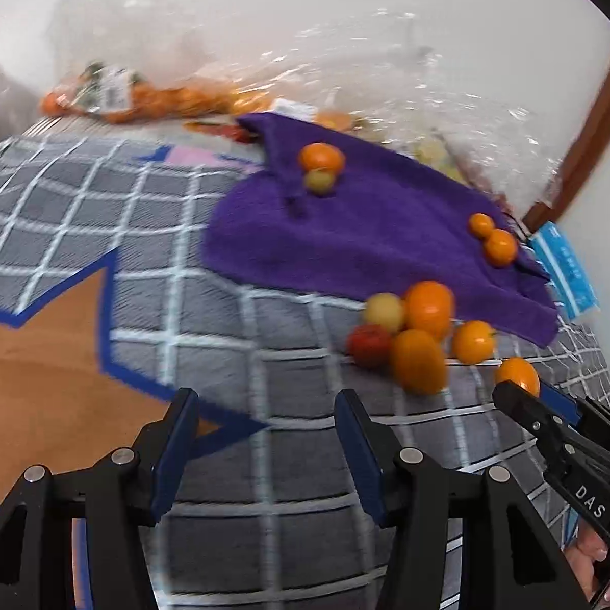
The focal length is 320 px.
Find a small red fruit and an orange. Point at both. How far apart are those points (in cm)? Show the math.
Small red fruit: pixel (367, 344), depth ≈ 16.0 cm
Orange: pixel (418, 360), depth ≈ 15.4 cm
Gap across the image ≈ 3.0 cm
Depth gap = 16.0 − 15.4 = 0.6 cm
Distance = √(gap across the image² + depth gap²) = √(3.0² + 0.6²) = 3.1 cm
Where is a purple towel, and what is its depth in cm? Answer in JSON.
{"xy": [393, 222], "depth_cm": 26.6}
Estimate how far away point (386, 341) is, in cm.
16.0
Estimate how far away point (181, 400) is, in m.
0.102
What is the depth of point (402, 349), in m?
0.159
